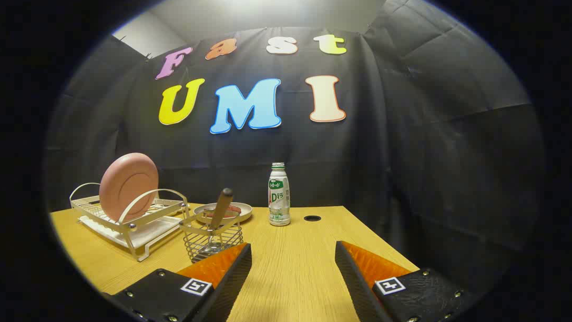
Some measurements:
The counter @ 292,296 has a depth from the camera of 15 cm.
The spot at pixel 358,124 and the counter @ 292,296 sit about 77 cm from each other.
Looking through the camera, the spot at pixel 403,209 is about 58 cm away.
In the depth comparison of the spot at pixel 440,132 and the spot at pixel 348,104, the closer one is the spot at pixel 440,132.
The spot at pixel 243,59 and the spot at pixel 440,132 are 102 cm apart.
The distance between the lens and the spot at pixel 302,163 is 72 cm.
